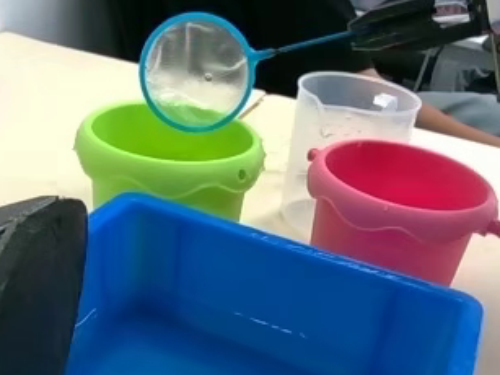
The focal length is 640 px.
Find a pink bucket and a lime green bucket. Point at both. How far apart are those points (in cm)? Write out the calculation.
Pink bucket: pixel (401, 207), depth ≈ 34.5 cm
Lime green bucket: pixel (140, 167), depth ≈ 37.4 cm
Difference in the image plane ≈ 14.9 cm
Depth difference = 37.4 - 34.5 = 2.9 cm
Straight-line distance = √(difference in the image plane² + depth difference²) = √(14.9² + 2.9²) = 15.2 cm
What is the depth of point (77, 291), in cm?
9.4
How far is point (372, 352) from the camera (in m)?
0.33
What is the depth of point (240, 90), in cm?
40.4
